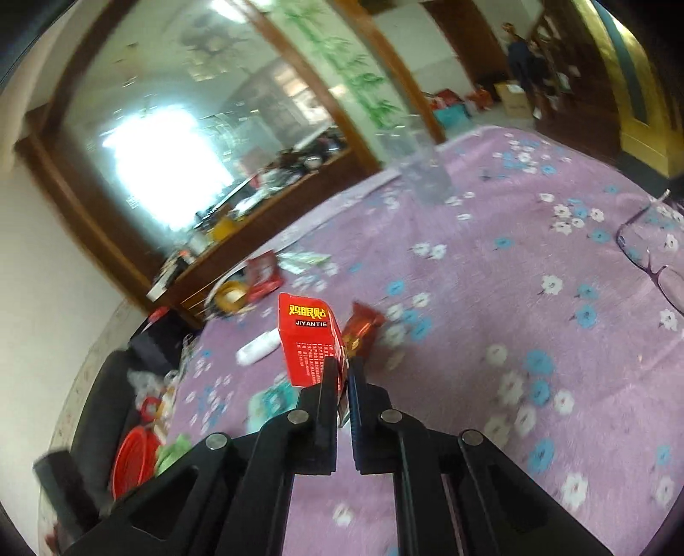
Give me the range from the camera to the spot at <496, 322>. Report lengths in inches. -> about 8.3 inches
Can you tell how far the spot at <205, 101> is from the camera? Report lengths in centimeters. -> about 71.4 centimeters
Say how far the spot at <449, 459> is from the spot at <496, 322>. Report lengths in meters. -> about 0.191 meters
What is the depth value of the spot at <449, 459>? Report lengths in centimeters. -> about 6.2 centimeters
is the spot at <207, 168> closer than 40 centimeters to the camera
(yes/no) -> no
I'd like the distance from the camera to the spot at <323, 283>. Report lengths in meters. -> about 0.421 meters
